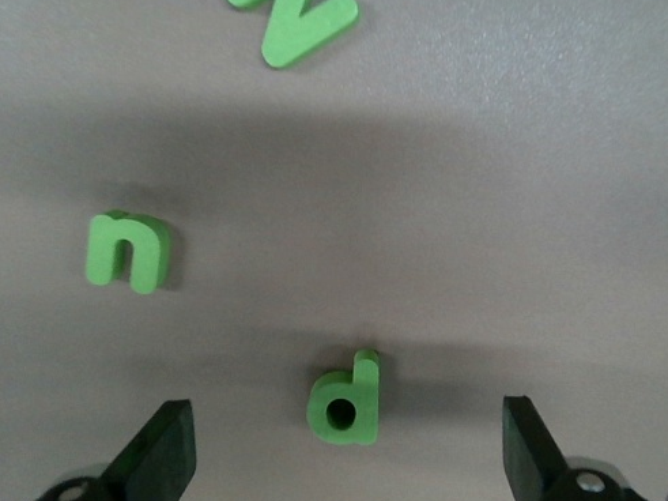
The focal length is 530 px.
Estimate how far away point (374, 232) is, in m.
0.17
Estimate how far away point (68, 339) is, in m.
0.18
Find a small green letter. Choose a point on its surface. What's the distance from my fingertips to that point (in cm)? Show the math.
Where the fingertips would meet: at (349, 407), depth ≈ 16.4 cm
Small green letter: at (116, 228), depth ≈ 16.4 cm
Forward = object depth − fingertip depth = 16.4 − 16.4 = 0.0 cm
Right of the fingertips ≈ -7.3 cm
Down from the fingertips ≈ -5.6 cm
Distance = √(forward² + right² + down²) = √(0.0² + (-7.3)² + (-5.6)²) = 9.2 cm
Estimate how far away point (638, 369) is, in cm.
17.9
